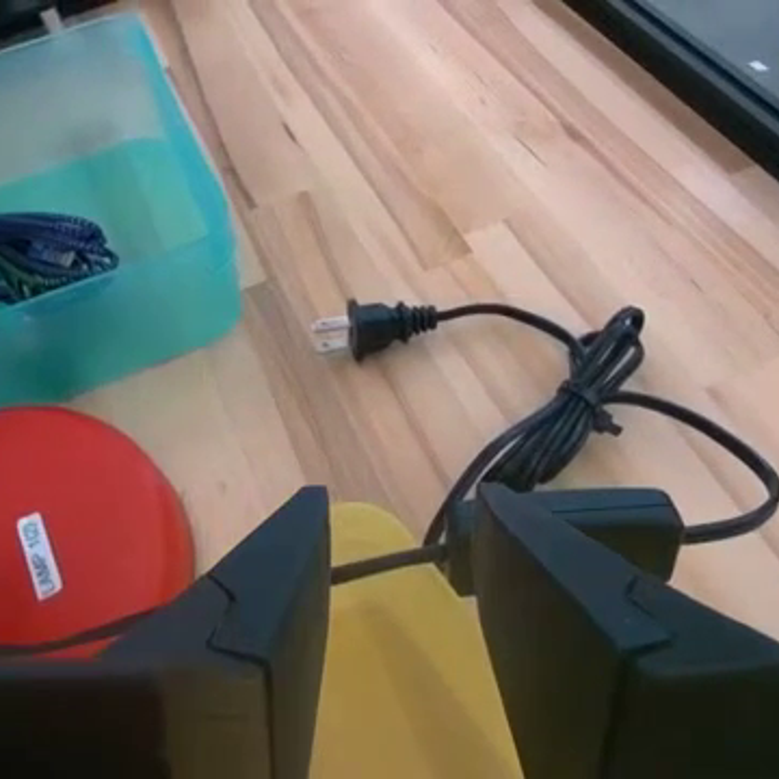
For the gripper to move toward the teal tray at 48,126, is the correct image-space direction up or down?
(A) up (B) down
(A) up
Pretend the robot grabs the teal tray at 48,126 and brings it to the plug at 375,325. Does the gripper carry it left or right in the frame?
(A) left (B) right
(B) right
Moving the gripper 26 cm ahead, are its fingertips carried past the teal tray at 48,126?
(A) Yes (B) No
(B) No
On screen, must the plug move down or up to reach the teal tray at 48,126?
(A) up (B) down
(A) up
